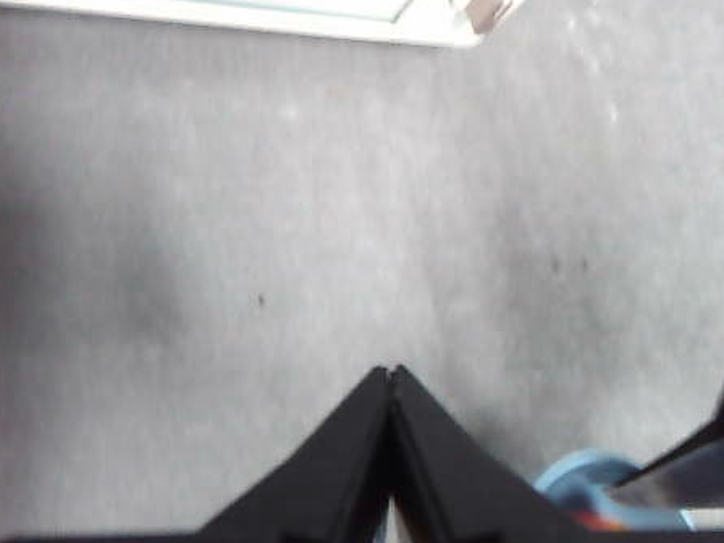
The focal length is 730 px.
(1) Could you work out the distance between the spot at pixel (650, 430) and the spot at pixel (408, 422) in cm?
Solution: 38.0
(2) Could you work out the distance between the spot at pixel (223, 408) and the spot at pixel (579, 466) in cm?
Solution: 16.5
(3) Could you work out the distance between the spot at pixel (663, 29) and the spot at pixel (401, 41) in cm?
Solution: 26.5
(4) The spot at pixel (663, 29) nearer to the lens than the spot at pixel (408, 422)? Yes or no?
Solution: no
